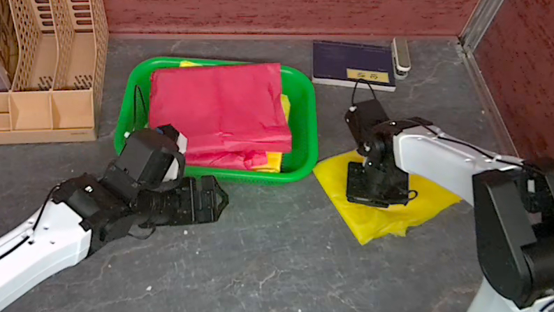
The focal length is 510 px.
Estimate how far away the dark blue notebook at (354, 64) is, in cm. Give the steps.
Edges: (313, 62), (394, 67)
Physical size ~ 18.3 cm
Apparent size = sqrt((394 - 313)**2 + (67 - 62)**2) = 81 px
Depth = focal length * physical size / apparent size = 510 * 18.3 / 81 = 115.2 cm
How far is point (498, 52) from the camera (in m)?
1.163
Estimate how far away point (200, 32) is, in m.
1.261
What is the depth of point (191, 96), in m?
0.985
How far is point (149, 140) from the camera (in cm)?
62.2
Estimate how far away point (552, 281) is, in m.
0.491
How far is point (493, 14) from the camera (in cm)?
117.8
